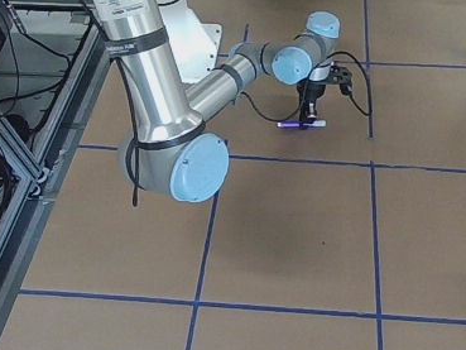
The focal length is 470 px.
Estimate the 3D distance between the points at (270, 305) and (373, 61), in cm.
84.4
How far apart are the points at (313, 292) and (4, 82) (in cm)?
221.0
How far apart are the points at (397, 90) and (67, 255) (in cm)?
100.1
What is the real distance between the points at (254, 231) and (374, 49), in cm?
75.1
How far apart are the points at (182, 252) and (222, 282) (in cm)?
12.4
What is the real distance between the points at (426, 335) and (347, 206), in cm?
34.6
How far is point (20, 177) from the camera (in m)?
2.065
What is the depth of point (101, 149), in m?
1.277
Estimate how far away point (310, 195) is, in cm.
118.4
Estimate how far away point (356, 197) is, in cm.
118.4
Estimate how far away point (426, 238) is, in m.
1.116
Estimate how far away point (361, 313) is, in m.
1.010
